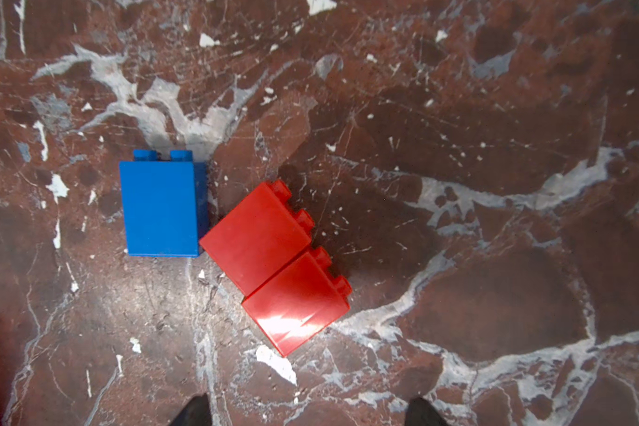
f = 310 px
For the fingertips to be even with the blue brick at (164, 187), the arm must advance 6.2 cm.
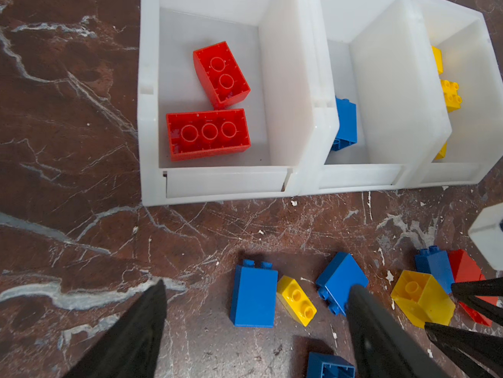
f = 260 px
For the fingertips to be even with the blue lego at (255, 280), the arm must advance 7.5 cm.
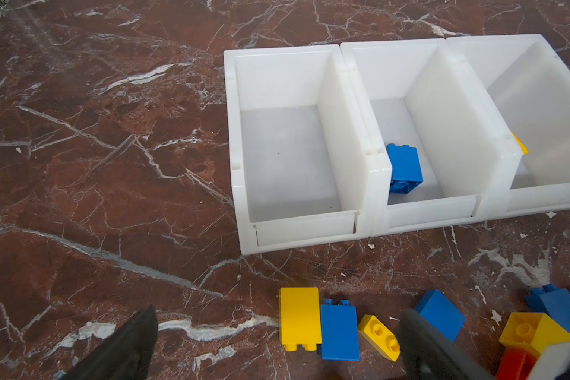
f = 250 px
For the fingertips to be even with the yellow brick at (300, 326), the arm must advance 6.7 cm.
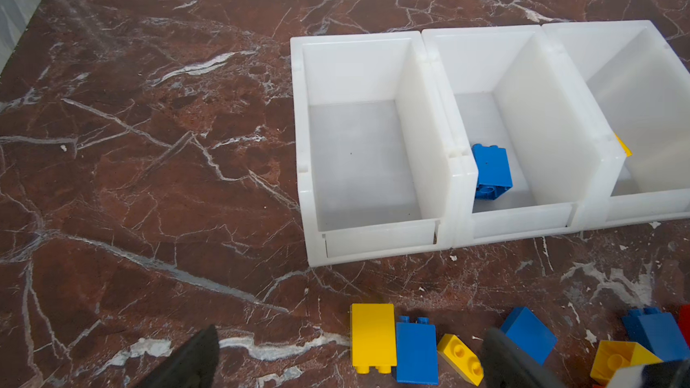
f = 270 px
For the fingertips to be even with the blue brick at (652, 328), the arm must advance 9.0 cm.
